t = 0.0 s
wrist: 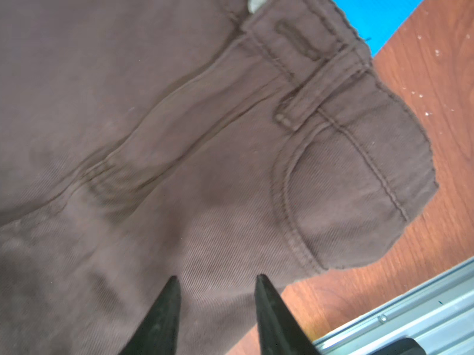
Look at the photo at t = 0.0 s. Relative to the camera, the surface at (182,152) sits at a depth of 137 millimeters.
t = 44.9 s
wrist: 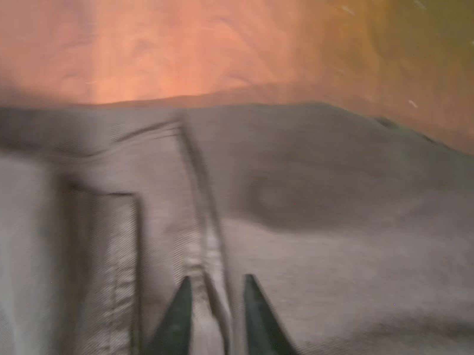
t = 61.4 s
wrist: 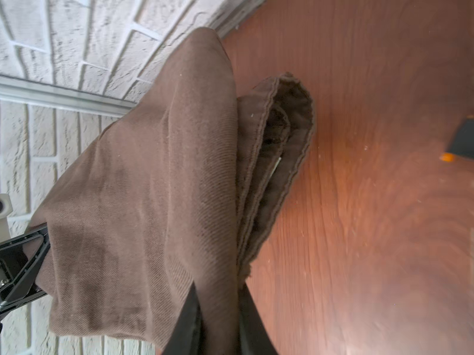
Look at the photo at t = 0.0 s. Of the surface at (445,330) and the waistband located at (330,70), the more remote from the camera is the surface at (445,330).
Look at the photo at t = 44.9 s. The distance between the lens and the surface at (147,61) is 147 millimeters.
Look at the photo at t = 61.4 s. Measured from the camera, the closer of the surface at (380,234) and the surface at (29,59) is the surface at (380,234).
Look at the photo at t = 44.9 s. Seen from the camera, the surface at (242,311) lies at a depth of 155 millimeters.
